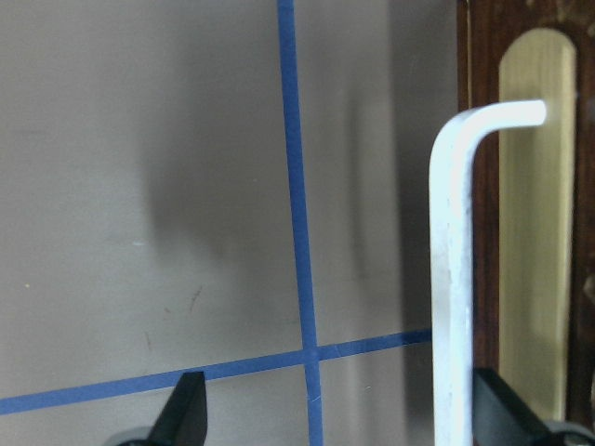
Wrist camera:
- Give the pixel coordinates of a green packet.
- I can't see the green packet here.
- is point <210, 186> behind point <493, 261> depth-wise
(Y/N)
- Y
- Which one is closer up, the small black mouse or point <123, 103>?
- This image doesn't seem to have a small black mouse in it.
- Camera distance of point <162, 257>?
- It's about 26.3 cm away.
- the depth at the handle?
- Looks like 14.3 cm.
